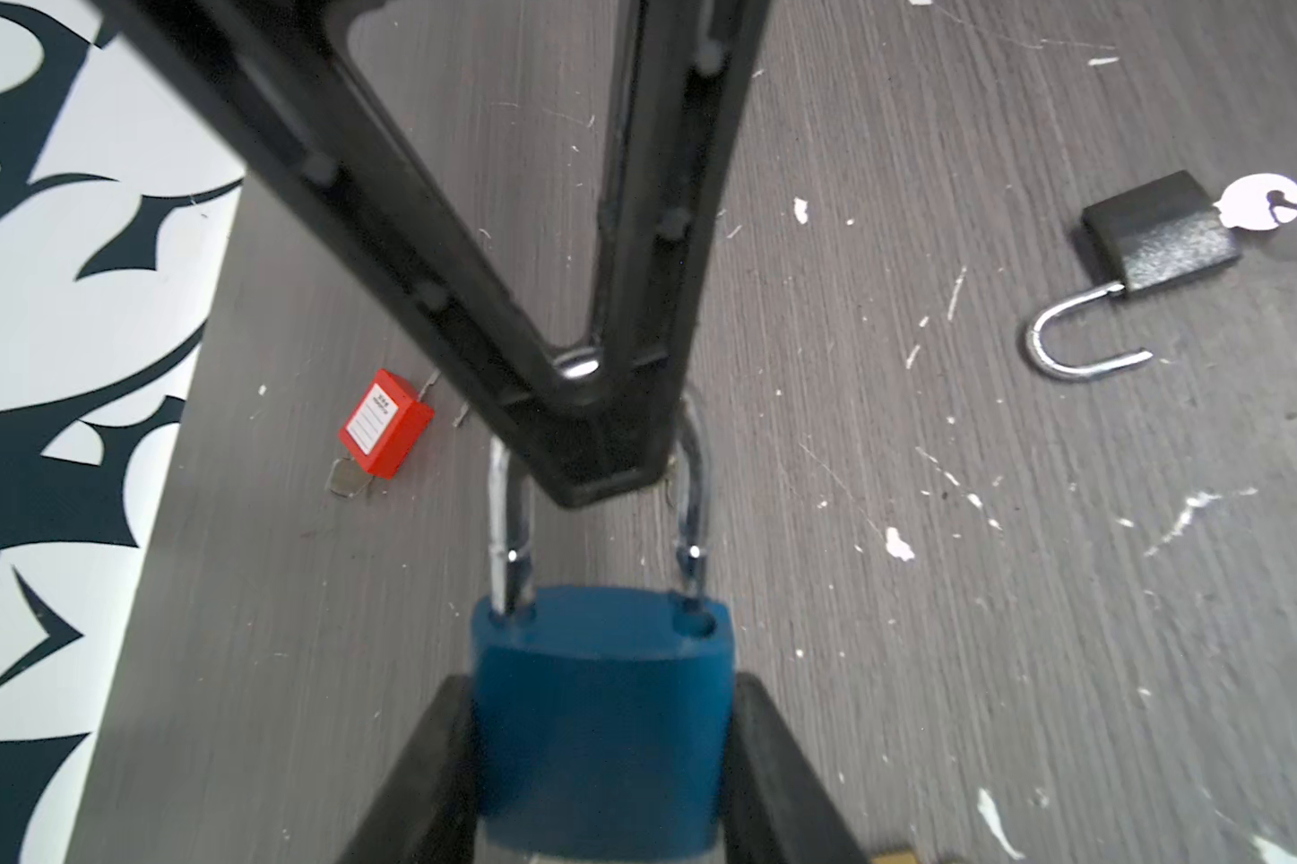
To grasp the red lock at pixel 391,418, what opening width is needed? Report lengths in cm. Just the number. 3.9
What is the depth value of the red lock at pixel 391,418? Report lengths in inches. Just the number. 13.2
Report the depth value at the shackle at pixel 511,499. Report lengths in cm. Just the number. 8.0
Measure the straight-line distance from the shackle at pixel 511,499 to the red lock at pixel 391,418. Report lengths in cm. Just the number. 27.5
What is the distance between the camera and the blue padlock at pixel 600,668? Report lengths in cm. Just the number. 8.1
